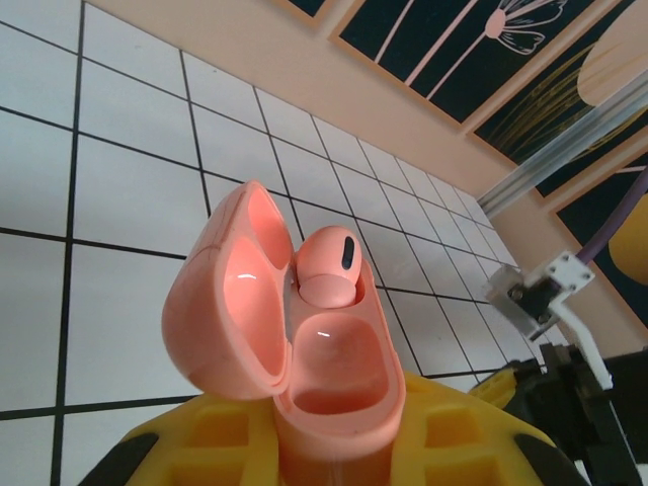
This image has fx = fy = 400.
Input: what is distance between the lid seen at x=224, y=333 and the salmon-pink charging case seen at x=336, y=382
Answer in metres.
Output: 0.026 metres
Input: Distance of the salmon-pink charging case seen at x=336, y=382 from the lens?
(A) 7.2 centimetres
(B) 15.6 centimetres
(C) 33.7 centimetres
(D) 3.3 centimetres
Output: A
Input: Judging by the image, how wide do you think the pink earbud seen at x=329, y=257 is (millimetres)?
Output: 14 millimetres
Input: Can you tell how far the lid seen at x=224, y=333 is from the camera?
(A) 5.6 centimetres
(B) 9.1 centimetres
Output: A
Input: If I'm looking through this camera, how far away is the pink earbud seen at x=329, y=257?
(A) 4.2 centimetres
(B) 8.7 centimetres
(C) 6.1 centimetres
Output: B
